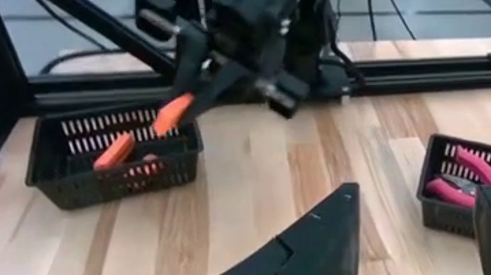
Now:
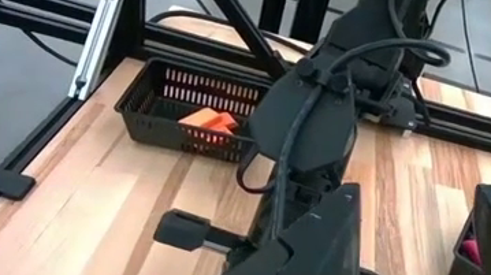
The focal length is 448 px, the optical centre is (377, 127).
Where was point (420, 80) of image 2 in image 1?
[346, 44]
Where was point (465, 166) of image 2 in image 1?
[414, 112]
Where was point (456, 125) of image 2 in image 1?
[393, 76]
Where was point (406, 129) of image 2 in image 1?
[343, 95]
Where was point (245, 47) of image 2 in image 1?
[148, 68]
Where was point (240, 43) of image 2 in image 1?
[142, 66]
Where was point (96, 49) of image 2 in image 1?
out of view
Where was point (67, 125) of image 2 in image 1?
out of view
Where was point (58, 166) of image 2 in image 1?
out of view
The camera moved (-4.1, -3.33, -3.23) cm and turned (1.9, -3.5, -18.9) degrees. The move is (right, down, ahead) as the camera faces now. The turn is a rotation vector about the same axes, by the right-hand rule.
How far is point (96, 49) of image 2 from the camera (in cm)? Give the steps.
In image 1: out of view, so can't triangulate
Depth by eye ≈ 53.2 cm
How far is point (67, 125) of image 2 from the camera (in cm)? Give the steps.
In image 1: out of view, so can't triangulate
Depth by eye ≈ 48.8 cm
